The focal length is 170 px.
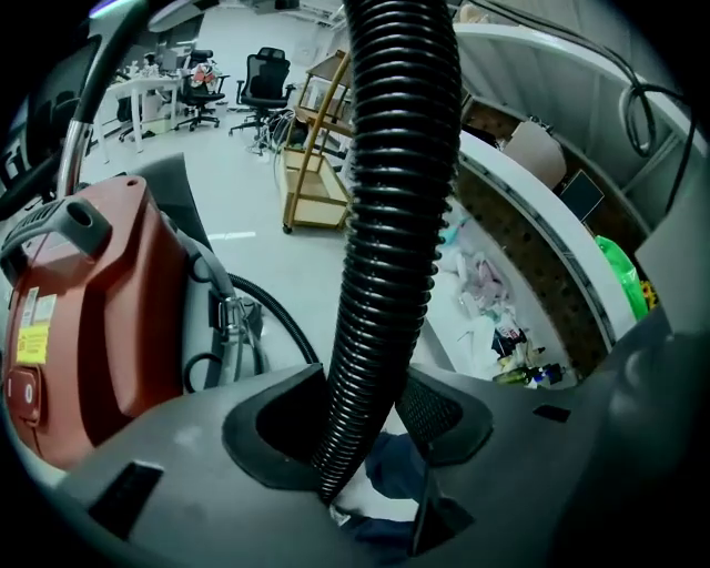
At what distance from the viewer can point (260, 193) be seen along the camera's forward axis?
800mm

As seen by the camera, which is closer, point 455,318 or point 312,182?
point 455,318

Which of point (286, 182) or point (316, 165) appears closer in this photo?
point (286, 182)

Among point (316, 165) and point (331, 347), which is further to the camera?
point (316, 165)

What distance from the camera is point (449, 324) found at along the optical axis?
0.494 m

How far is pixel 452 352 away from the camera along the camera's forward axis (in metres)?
0.458

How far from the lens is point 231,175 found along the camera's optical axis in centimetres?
81.9

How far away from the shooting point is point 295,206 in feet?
2.022

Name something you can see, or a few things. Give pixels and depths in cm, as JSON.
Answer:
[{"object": "hose", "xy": [388, 223], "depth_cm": 5.7}]

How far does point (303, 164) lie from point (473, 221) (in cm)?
98.2

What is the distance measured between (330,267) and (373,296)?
0.622m

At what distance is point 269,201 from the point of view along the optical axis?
0.784m

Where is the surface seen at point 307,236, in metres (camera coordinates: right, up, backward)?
(-0.230, 0.209, -0.726)

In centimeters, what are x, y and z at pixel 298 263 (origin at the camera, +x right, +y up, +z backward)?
(-23.2, 7.6, -62.8)

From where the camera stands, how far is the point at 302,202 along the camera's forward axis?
630 mm

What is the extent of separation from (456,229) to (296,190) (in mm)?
676

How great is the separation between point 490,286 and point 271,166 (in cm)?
157.6

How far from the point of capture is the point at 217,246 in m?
0.536
